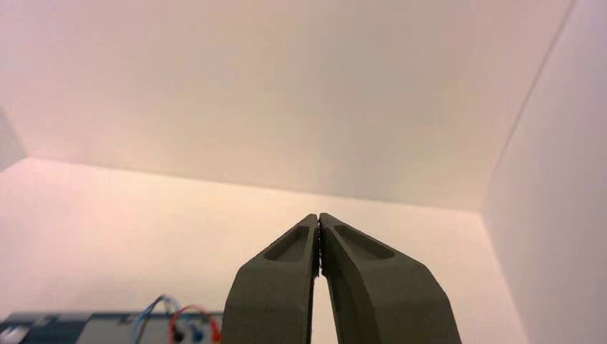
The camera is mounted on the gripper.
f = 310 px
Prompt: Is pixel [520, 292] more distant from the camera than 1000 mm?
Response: no

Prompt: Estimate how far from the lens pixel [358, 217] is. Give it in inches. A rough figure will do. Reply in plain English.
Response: In this image, the depth of pixel [358, 217] is roughly 25 in.

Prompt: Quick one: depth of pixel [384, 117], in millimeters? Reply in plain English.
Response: From where the picture was taken, pixel [384, 117] is about 577 mm away.

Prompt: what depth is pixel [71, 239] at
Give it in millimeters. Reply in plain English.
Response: Measured from the camera, pixel [71, 239] is 575 mm away.

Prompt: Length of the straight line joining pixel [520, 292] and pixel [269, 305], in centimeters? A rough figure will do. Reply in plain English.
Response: From pixel [520, 292] to pixel [269, 305] it is 58 cm.

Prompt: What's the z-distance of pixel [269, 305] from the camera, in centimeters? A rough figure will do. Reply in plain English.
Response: The distance from the camera to pixel [269, 305] is 7 cm.

